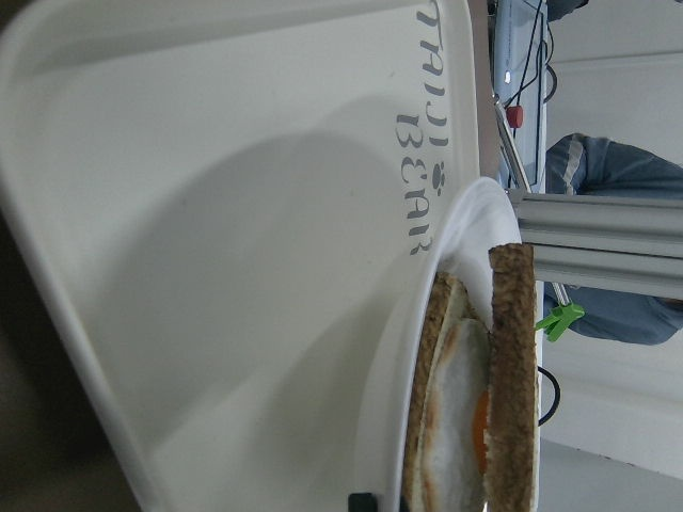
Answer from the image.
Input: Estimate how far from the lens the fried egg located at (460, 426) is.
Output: In camera coordinates, the fried egg located at (460, 426) has a depth of 6.6 inches.
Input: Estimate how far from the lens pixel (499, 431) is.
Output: In camera coordinates, pixel (499, 431) has a depth of 5.5 inches.
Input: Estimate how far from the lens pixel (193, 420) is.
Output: In camera coordinates, pixel (193, 420) has a depth of 6.1 inches.
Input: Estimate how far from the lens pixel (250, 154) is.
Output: In camera coordinates, pixel (250, 154) has a depth of 6.4 inches.
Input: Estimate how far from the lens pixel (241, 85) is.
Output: In camera coordinates, pixel (241, 85) has a depth of 6.2 inches.
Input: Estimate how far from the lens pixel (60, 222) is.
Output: In camera coordinates, pixel (60, 222) has a depth of 4.5 inches.
